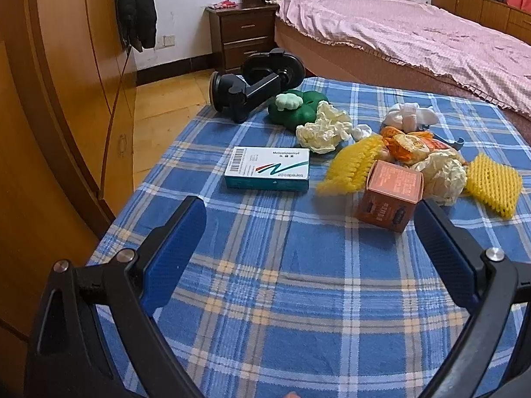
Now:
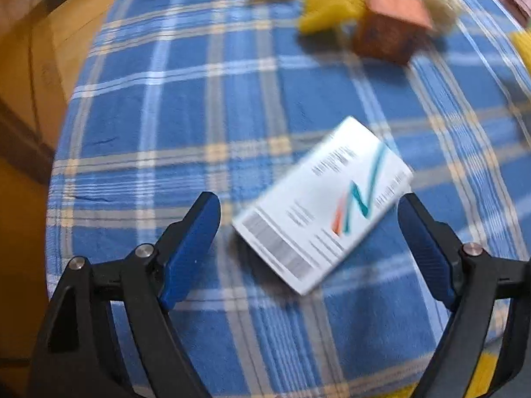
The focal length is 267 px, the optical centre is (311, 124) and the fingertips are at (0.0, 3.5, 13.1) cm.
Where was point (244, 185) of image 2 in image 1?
[235, 294]
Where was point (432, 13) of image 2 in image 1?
[429, 186]
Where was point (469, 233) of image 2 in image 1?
[404, 378]
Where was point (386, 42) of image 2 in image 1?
[379, 213]
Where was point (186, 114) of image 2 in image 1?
[215, 234]
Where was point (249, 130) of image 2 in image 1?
[253, 259]
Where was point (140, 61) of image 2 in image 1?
[195, 184]
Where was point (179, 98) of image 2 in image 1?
[214, 221]
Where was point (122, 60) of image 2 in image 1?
[183, 178]
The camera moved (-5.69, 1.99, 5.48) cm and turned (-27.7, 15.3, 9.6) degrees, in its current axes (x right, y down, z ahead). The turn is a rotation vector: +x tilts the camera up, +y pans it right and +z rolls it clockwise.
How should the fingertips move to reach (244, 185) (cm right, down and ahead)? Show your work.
In image 1: (235, 294)
Lens distortion: too large to triangulate
Estimated depth ≈ 14.3 cm
Right of the camera ≈ -3.7 cm
Down from the camera ≈ 3.4 cm
From the fingertips = (right, down, depth) - fingertips = (-3.7, 3.4, 14.3) - (0.0, 3.5, 13.1) = (-3.7, -0.1, 1.2) cm
Between the fingers? maybe
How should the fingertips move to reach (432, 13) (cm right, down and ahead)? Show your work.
In image 1: (429, 186)
Lens distortion: large, but it has little effect on this depth
Corrected for the turn = (429, 186) rotated by (27.7, -15.3, -9.6) degrees = (349, 41)
Parallax in x = 349 - 432 = -83 px
Pixels from centre = 349 - 311 = 38 px
Depth = (focal length · move right - pixels from centre · move ahead) / parallax = (267 · (-5.69) - 38 · 5.48) / (-83) = (-1519.23 - 208.24) / (-83) = -1727.47 / (-83) = 20.8 cm
Right of the camera ≈ 10.9 cm
Down from the camera ≈ -10.0 cm
From the fingertips = (right, down, depth) - fingertips = (10.9, -10.0, 20.8) - (0.0, 3.5, 13.1) = (10.9, -13.5, 7.7) cm
Between the fingers? no
